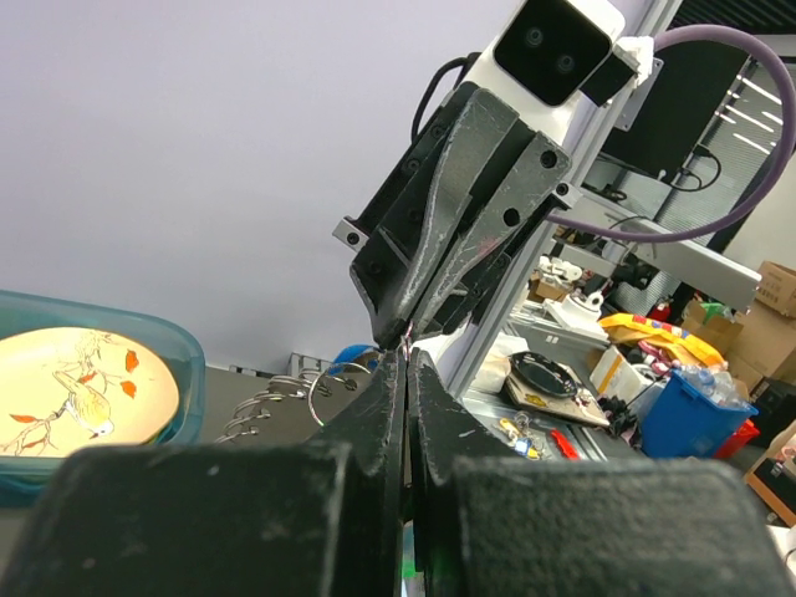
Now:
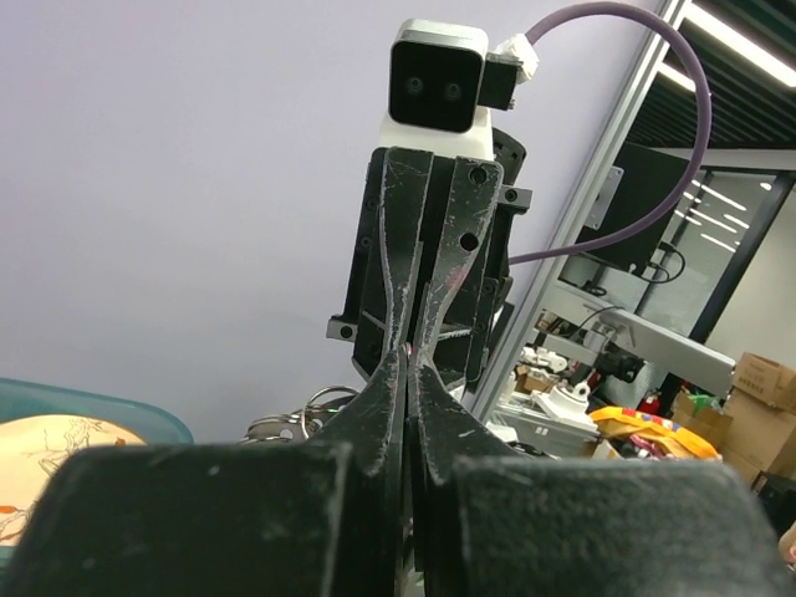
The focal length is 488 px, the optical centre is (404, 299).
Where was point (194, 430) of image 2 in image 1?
[203, 343]
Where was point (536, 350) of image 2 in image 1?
[551, 259]
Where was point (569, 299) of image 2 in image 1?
[590, 207]
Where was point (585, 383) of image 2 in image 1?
[599, 293]
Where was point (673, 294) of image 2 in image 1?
[698, 200]
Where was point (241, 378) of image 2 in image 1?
[249, 289]
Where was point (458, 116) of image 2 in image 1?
moved
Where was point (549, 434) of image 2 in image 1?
[559, 341]
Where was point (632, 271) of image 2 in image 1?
[661, 178]
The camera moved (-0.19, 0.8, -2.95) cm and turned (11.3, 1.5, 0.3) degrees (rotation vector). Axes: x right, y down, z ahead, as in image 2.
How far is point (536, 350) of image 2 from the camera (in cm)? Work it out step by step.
In image 1: (551, 259)
Lens distortion: small
Without the rotation = (551, 259) rotated by (-11.3, -1.5, -0.3) degrees = (538, 355)
Parallax in y = 355 - 350 = 5 px, too small to triangulate
Depth by eye: about 137.7 cm
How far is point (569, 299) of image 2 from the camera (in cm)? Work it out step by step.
In image 1: (590, 207)
Lens distortion: small
Without the rotation = (590, 207) rotated by (-11.3, -1.5, -0.3) degrees = (572, 304)
Parallax in y = 304 - 299 = 5 px, too small to triangulate
Depth by eye: about 97.3 cm
